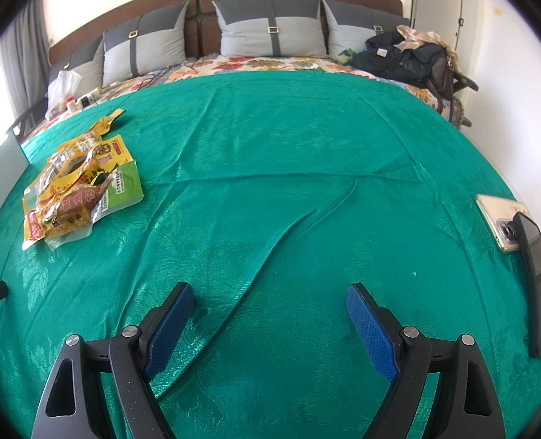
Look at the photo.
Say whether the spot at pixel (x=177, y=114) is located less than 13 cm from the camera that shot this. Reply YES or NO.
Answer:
NO.
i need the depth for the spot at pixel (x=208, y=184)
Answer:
17.1 cm.
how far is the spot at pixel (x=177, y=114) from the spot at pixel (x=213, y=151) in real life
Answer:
13.2 cm.
